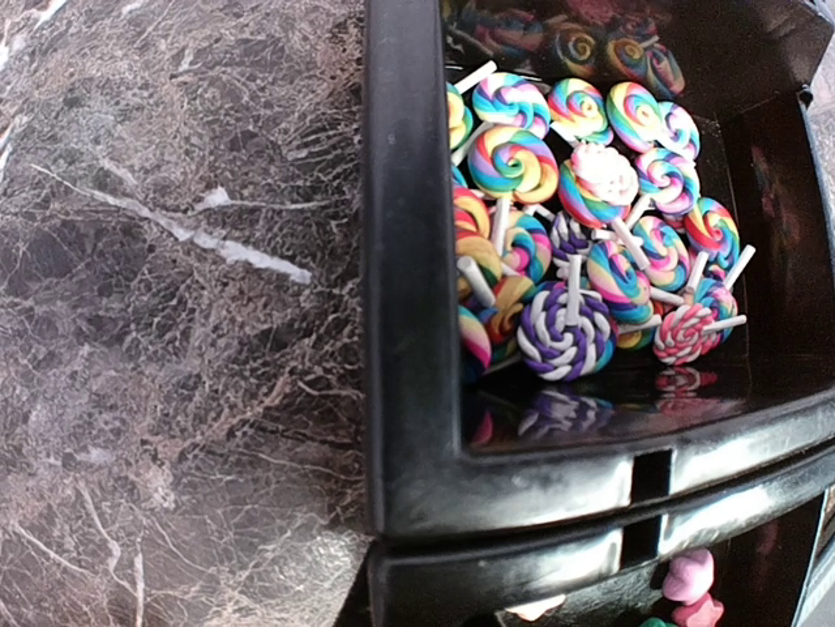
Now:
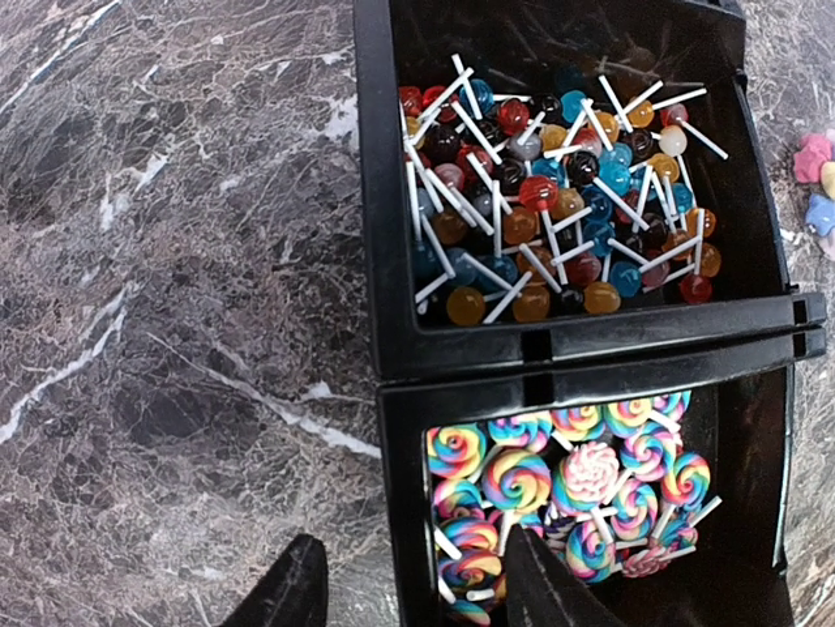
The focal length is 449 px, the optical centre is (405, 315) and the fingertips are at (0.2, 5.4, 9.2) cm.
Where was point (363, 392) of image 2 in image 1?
[266, 195]
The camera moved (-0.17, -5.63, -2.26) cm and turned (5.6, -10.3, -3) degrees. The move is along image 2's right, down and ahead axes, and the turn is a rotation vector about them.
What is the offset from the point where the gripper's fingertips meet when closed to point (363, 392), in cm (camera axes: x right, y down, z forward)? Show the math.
Same point in image 1: (266, 195)
Lens distortion: small
Corrected for the turn = (266, 195) rotated by (-5.6, 10.3, 3) degrees = (358, 240)
Parallax in y = 240 - 392 = -152 px
Pixels from centre = 240 - 315 = -75 px
Depth = (focal length · move down - pixels from centre · move ahead) / parallax = (449 · (-5.63) - (-75) · (-2.26)) / (-152) = (-2527.87 - 169.5) / (-152) = -2697.37 / (-152) = 17.7 cm
Right of the camera = (x - centre x) · depth / focal length = (363 - 405) · 17.7 / 449 = -1.7 cm
Down from the camera = (y - centre y) · depth / focal length = (392 - 315) · 17.7 / 449 = 3.0 cm
From the fingertips = (right, down, depth) - fingertips = (-1.7, 3.0, 17.7) - (0.2, 5.4, 9.2) = (-1.9, -2.4, 8.5) cm
Between the fingers? no
